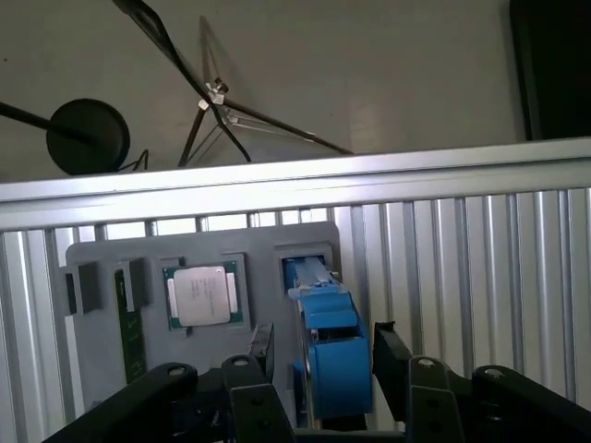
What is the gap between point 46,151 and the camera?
3.696 ft

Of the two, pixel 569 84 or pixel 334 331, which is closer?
pixel 334 331

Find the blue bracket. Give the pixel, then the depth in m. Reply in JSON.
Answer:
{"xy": [334, 354], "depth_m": 0.126}

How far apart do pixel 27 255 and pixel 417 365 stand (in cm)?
30.6

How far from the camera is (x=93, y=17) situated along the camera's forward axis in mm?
1139

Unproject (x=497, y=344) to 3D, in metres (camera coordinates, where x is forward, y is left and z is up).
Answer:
(0.291, -0.163, -0.095)

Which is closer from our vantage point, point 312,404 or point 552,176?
point 312,404

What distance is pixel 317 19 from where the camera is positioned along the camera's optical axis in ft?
3.725

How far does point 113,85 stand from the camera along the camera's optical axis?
1136 mm

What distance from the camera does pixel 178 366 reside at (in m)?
0.112

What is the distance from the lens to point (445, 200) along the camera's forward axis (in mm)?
294

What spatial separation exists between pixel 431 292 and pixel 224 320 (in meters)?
0.164

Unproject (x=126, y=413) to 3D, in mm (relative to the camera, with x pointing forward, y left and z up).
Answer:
(86, 40, -45)

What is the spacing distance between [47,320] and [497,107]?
1.262 metres

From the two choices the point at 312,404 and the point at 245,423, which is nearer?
the point at 245,423

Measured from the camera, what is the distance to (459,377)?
116 millimetres

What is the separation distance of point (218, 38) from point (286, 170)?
1.033 m

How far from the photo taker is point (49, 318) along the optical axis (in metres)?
0.285
